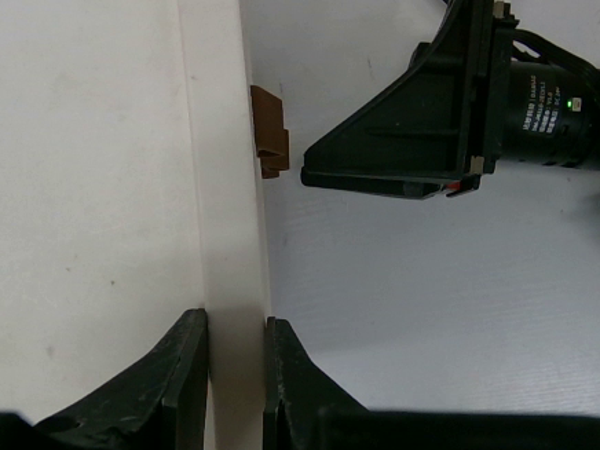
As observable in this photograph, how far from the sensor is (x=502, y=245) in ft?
1.307

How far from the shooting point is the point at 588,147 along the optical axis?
316 mm

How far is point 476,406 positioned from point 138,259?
0.332 meters

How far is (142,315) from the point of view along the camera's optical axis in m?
0.146

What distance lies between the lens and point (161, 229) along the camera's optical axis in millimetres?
148

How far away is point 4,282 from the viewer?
0.474 ft

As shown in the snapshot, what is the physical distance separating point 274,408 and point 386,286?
0.319 metres

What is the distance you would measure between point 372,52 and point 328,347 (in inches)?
8.29

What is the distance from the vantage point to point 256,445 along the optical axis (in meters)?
0.136

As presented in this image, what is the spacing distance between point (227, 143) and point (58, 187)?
0.161ft

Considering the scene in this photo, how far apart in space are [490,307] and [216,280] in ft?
1.011

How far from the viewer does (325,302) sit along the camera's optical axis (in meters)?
0.391

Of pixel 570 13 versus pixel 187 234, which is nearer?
pixel 187 234

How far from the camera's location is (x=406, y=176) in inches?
11.55

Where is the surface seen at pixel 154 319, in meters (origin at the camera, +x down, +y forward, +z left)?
(0.026, 0.147, 0.040)

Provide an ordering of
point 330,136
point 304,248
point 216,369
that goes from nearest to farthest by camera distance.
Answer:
point 216,369
point 330,136
point 304,248

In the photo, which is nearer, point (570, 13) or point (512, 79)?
point (512, 79)

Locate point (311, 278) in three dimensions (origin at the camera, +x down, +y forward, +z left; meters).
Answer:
(0.039, 0.390, -0.008)

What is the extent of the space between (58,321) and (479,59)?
9.28 inches

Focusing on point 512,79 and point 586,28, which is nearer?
point 512,79

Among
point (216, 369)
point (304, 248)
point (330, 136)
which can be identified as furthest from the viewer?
point (304, 248)

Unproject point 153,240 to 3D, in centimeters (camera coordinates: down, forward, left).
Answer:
(0.4, 14.7, 4.1)

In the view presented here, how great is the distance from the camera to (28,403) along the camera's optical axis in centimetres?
14.5
